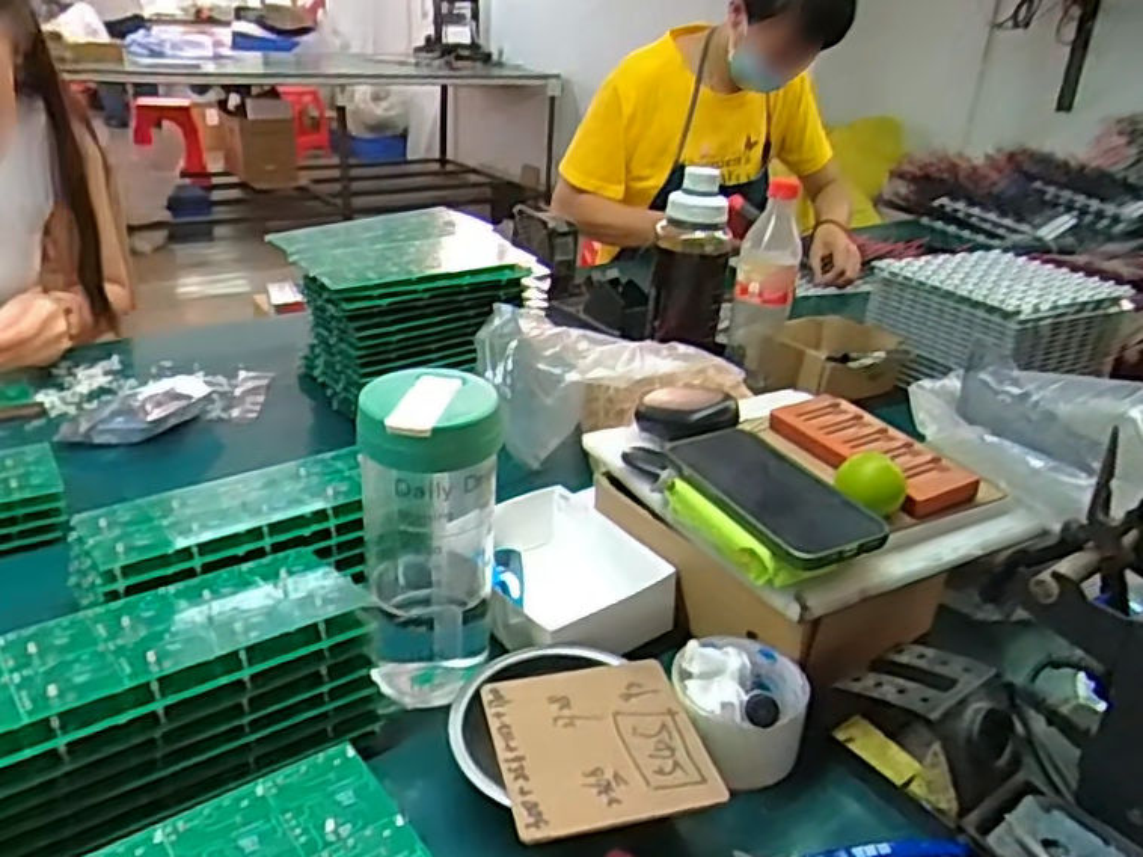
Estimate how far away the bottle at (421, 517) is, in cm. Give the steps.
Edges: (429, 367), (429, 708)
Physical size across the line of sight: about 21.0 cm
Size in the image = 708 - 367 = 341 px
Focal length: about 910 px
Distance from the camera = focal length * physical size / size in the image = 910 * 21.0 / 341 = 56.0 cm
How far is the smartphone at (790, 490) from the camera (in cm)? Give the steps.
Edges: (683, 439), (857, 556)
Physical size across the line of sight: about 13.5 cm
Size in the image = sqrt((857 - 683)^2 + (556 - 439)^2) = 210 px
Distance from the camera = focal length * physical size / size in the image = 910 * 13.5 / 210 = 58.5 cm
